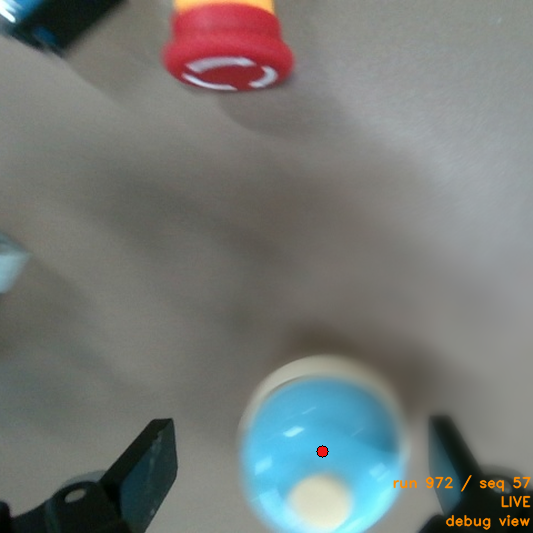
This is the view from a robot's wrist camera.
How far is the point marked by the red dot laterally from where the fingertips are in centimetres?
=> Right: 0.8cm.
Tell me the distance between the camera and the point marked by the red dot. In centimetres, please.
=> 13.4cm.
